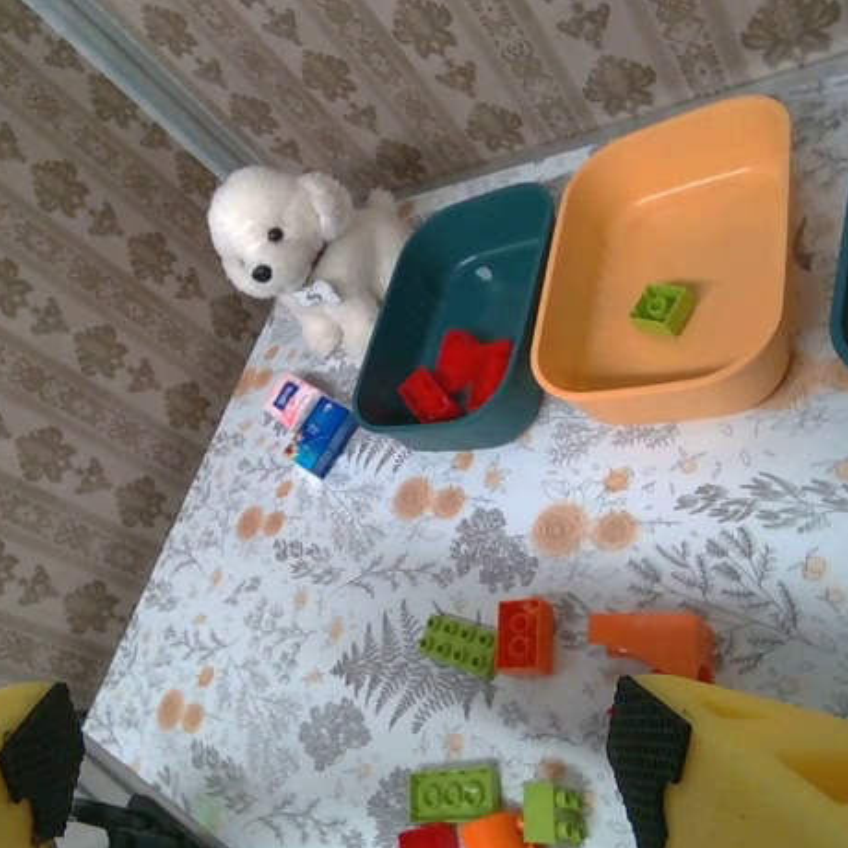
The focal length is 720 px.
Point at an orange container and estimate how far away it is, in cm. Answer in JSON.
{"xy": [683, 203], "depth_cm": 57.5}
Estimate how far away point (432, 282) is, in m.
0.720
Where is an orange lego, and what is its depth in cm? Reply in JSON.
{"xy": [673, 642], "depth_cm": 40.1}
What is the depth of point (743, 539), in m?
0.432
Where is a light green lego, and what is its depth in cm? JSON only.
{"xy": [555, 821], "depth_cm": 40.0}
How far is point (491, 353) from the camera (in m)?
0.615
